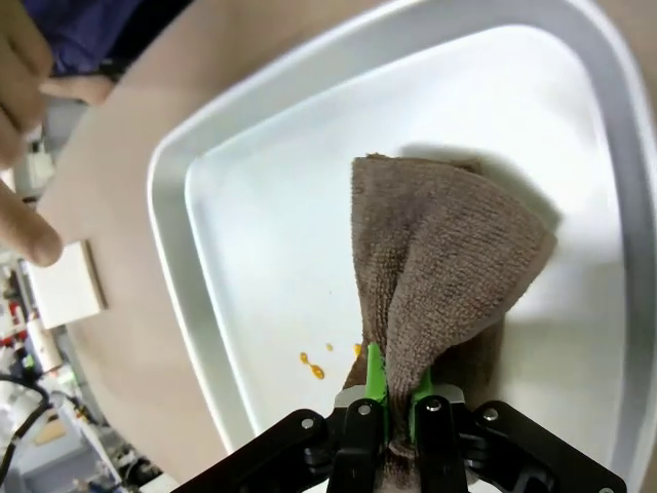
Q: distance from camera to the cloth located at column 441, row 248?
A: 0.117m
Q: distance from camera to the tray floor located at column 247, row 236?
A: 0.234m
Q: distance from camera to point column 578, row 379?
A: 0.129m
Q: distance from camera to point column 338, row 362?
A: 0.213m
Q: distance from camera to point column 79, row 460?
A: 3.738m
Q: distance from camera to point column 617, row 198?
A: 0.106m
